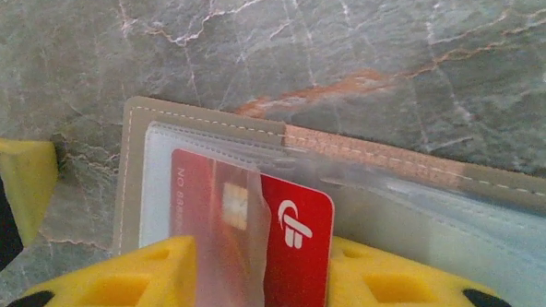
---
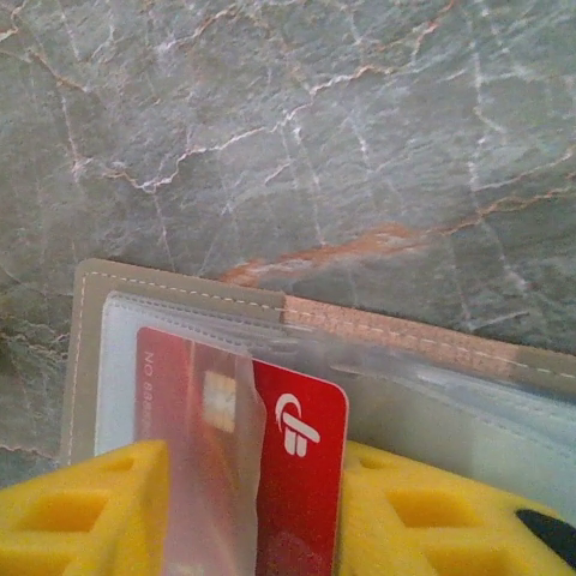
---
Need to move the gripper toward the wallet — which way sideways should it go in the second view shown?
right
